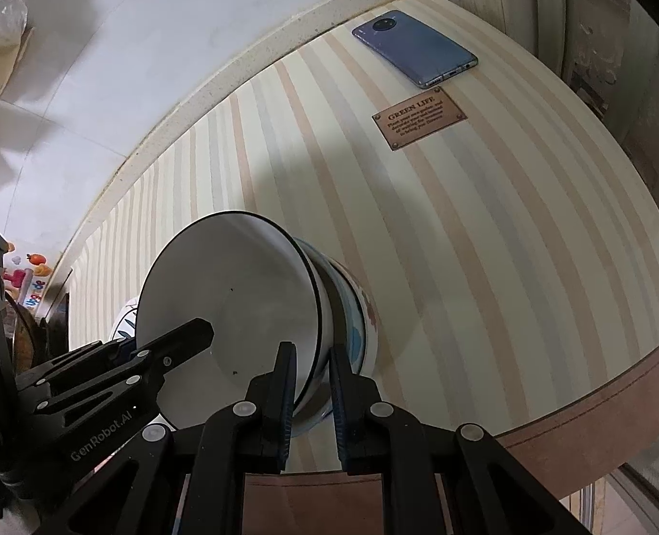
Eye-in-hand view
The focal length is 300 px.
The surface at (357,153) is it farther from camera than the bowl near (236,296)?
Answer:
yes
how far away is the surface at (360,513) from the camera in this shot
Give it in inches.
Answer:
6.6
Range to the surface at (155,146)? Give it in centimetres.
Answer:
39.6
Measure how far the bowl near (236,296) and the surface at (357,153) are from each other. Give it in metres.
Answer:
0.156
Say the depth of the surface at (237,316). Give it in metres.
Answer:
0.182
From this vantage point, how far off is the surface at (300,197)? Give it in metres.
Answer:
0.258
